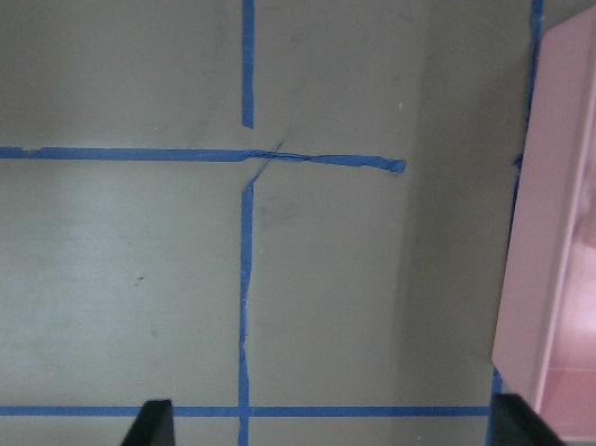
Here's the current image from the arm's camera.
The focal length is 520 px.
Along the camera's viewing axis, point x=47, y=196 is 17.3 inches out.
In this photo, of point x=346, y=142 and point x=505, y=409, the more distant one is point x=346, y=142.
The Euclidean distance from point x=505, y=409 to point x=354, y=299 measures 13.1 inches.
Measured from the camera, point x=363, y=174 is 17.6 inches away.
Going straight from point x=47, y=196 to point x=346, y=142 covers 10.2 inches.
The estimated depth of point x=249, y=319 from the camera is 18.4 inches.
